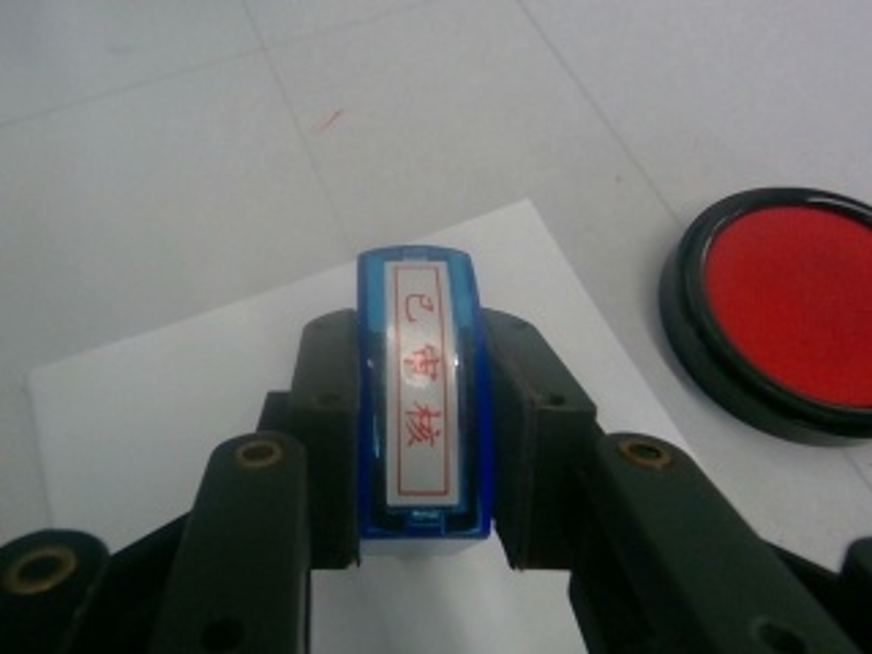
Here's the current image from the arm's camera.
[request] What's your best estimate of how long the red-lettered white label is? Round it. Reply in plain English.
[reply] Maybe 4cm.
